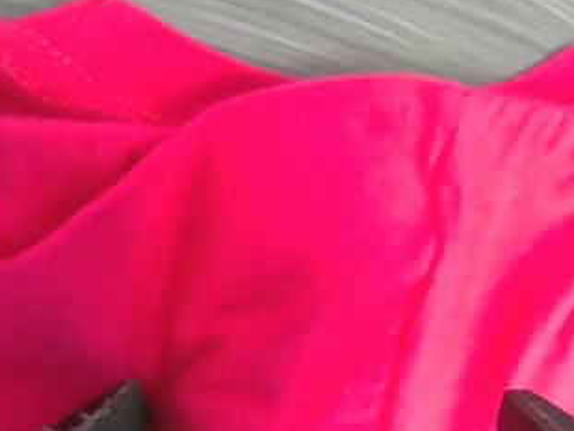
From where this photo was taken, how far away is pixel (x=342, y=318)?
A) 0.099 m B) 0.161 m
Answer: B
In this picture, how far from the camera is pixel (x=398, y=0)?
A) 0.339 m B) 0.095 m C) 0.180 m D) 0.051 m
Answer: C
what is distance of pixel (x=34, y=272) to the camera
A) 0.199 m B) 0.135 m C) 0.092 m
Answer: B
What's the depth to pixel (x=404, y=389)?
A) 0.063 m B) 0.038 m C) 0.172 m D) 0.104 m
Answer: C
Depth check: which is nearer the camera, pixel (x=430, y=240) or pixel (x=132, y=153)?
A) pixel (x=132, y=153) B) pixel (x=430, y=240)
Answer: A
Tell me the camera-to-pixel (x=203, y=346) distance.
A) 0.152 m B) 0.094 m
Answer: A
